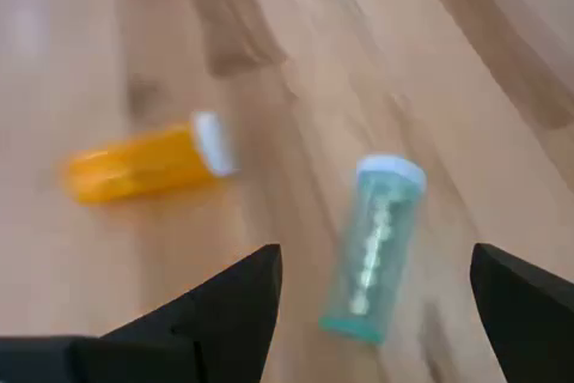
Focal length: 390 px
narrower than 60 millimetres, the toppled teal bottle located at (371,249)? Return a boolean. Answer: true
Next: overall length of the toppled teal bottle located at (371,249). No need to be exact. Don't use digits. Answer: seventy-six millimetres
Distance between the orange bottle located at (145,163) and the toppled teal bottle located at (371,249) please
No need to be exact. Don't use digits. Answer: ninety-six millimetres
